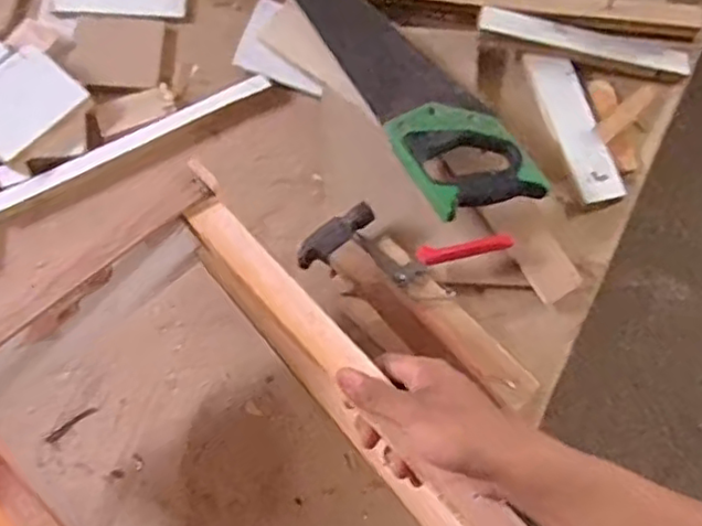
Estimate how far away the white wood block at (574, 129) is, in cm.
79.3
